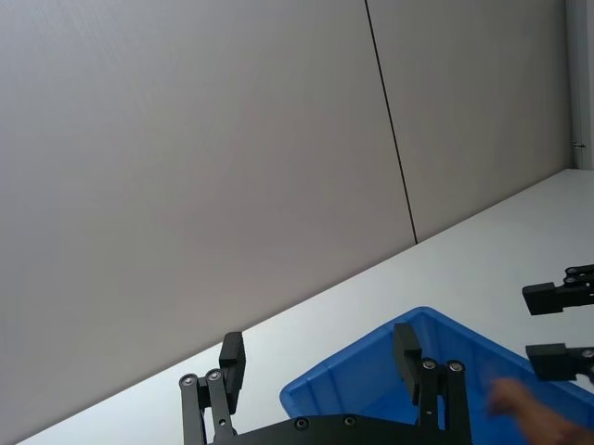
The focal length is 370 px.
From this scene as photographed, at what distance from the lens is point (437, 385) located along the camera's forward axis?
0.153 meters

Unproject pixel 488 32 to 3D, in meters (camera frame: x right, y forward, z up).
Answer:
(0.344, 0.655, 0.333)

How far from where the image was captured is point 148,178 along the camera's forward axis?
484 millimetres

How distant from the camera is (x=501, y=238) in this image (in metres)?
0.604

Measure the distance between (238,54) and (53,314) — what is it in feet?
1.384

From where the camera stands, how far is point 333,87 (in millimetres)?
566

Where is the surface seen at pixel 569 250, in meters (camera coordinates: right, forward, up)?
(0.389, 0.519, -0.049)

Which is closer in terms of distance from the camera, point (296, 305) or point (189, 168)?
point (189, 168)

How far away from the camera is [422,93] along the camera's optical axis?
0.629 metres

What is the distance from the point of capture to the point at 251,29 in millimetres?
504

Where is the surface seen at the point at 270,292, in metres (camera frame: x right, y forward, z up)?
(-0.044, 0.585, -0.121)

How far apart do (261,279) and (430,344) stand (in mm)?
277

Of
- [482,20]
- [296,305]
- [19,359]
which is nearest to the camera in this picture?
[19,359]

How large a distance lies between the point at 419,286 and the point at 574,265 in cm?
20.1

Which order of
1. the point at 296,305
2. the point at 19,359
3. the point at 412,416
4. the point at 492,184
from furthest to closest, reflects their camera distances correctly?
the point at 492,184 → the point at 296,305 → the point at 19,359 → the point at 412,416

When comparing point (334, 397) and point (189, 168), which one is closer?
point (334, 397)

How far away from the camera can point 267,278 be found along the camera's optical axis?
57.8 centimetres

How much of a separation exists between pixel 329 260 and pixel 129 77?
0.398 meters

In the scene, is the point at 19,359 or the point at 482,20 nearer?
the point at 19,359

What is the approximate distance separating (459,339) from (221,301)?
343 millimetres

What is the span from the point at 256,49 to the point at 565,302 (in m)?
0.464

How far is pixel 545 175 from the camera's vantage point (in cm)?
78.2

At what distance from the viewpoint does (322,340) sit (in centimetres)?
49.1
